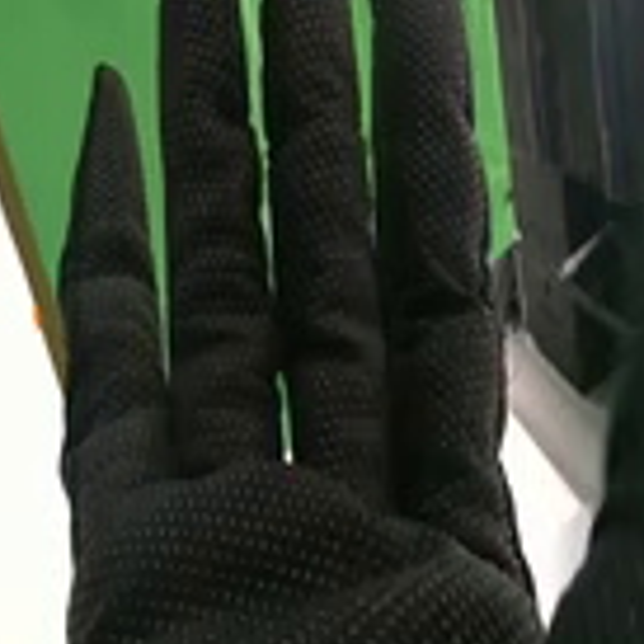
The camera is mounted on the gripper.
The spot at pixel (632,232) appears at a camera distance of 292.4cm.
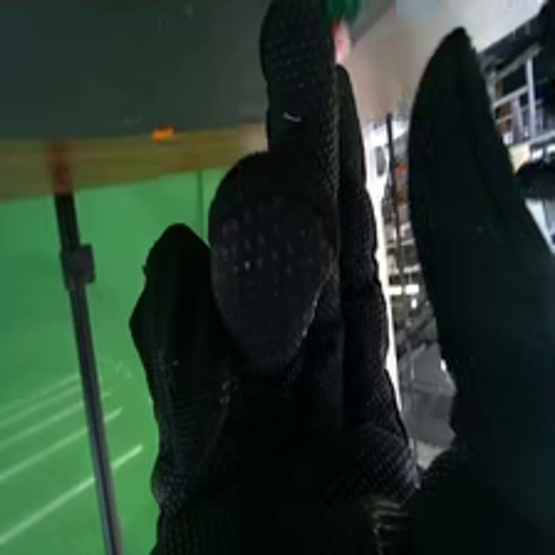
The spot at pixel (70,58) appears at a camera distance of 18.5cm.
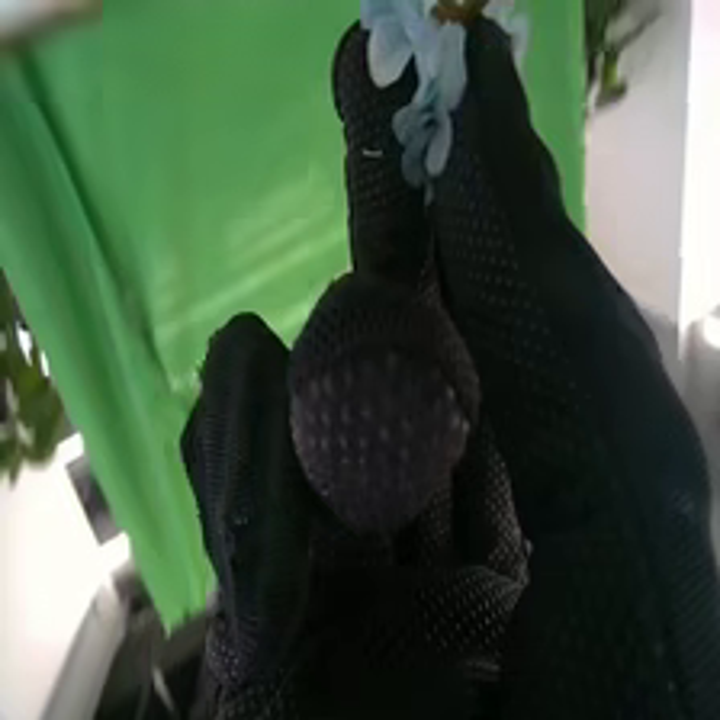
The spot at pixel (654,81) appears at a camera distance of 246.5cm.
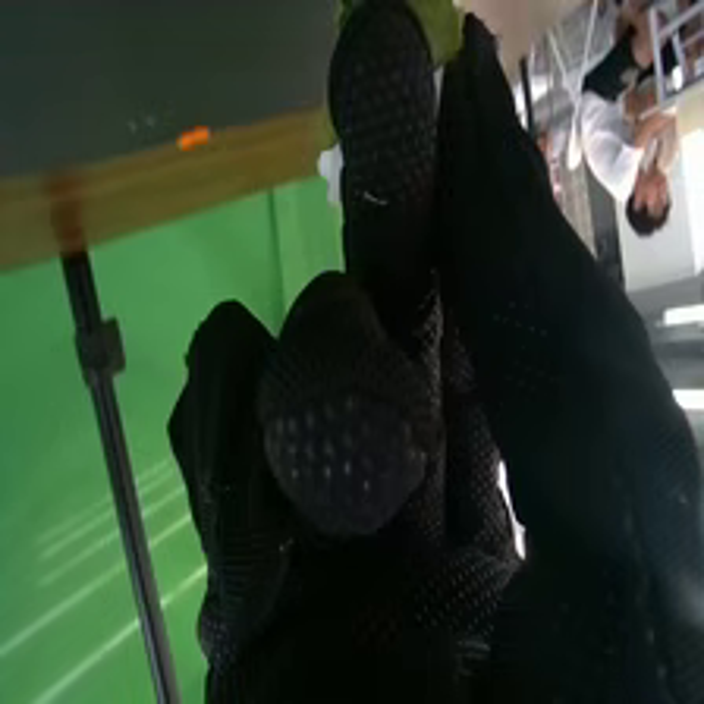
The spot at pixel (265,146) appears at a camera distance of 32.6cm.
